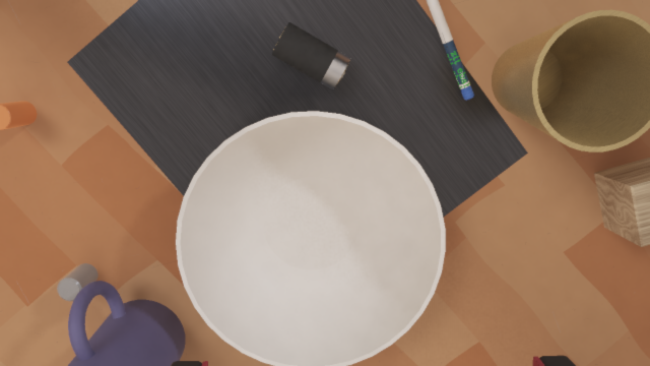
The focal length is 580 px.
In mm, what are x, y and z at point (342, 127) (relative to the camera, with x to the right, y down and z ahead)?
(12, -37, 391)

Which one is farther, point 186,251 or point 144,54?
point 144,54

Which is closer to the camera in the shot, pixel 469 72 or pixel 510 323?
pixel 469 72

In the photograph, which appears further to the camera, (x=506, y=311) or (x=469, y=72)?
(x=506, y=311)

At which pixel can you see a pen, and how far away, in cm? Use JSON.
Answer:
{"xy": [450, 49], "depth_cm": 41.7}

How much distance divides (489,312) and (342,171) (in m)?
0.17

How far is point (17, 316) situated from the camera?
0.46 meters

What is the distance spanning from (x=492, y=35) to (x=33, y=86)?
338 millimetres

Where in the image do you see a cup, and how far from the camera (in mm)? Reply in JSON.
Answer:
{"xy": [581, 80], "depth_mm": 402}

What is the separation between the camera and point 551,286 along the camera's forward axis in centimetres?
46.2

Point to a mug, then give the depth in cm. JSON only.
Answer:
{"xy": [125, 331], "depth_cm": 40.1}

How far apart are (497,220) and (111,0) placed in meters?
0.33

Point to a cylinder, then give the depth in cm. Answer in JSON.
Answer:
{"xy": [76, 281], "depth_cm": 41.8}

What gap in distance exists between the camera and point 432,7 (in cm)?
41.2

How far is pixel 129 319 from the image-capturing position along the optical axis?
1.378 feet

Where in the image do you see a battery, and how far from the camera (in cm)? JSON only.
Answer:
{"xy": [311, 56], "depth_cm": 39.8}

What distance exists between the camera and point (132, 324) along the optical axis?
1.356 ft

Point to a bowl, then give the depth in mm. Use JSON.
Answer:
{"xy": [310, 240], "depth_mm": 446}

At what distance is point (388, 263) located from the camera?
0.44m

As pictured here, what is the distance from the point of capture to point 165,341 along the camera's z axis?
420 millimetres

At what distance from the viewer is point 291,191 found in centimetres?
43.8

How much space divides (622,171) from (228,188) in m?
0.29

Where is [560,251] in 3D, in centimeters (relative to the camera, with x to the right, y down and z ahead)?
(18.6, 5.4, 45.7)
